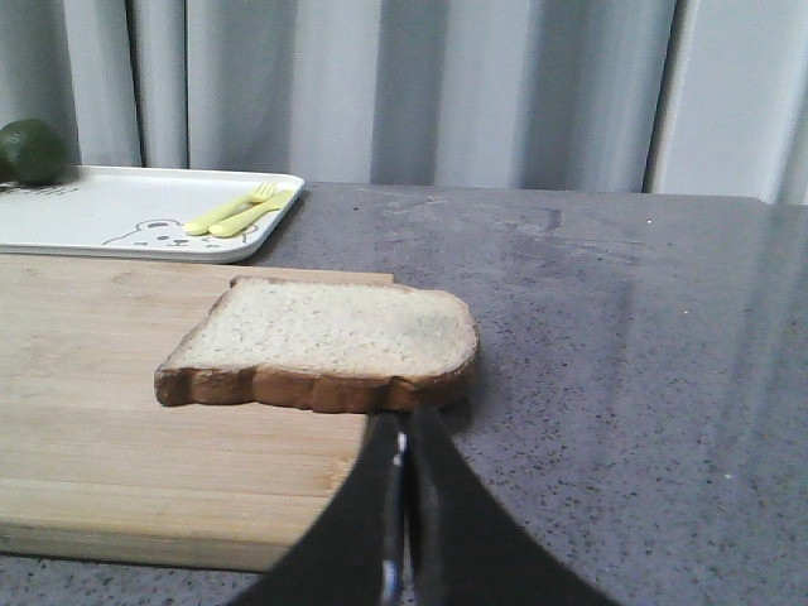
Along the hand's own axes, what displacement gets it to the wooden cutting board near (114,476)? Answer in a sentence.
The wooden cutting board is 10.7 centimeters left, 7.2 centimeters down and 8.9 centimeters forward.
